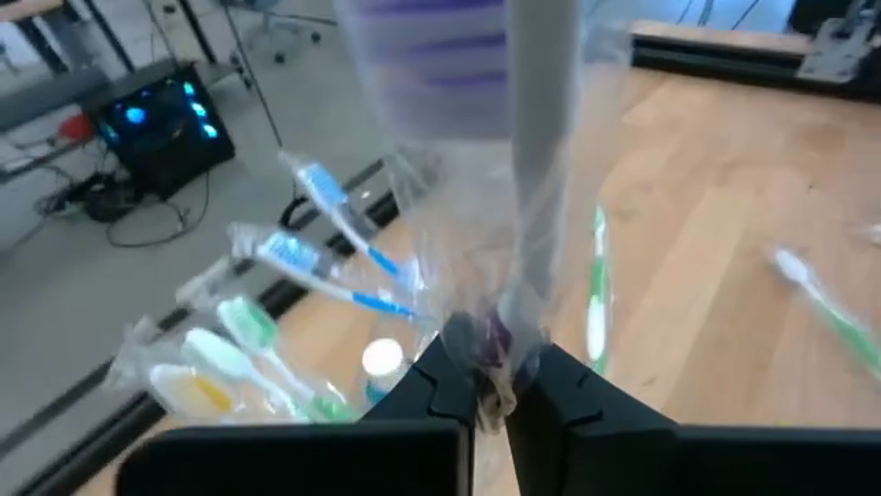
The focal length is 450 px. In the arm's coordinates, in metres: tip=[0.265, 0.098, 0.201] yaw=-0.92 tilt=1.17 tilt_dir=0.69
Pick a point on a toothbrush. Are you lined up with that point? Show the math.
Toothbrush: at (793, 267)
Where the gripper would land if lowered straight down: below the picture
Gap right in the picture ≈ 0.252 m
Gap up in the picture ≈ 0.183 m
Picture right, in the arm's axes = (cos(yaw), sin(yaw)) = (cos(-0.92), sin(-0.92)) = (0.606, -0.796)
Picture up, in the arm's axes = (-sin(yaw), cos(yaw)) = (0.796, 0.606)
Move = gap right × picture right + gap up × picture up = 0.252 × (0.606, -0.796) + 0.183 × (0.796, 0.606) = (0.298, -0.090) m
Goal = tip + move = (0.265, 0.098) + (0.298, -0.090) = (0.563, 0.008) m
Distance to move = √(0.298² + (-0.090)²) = 0.311 m
Lined up (within 0.02 m)? 0.311 ≥ 0.02, so no
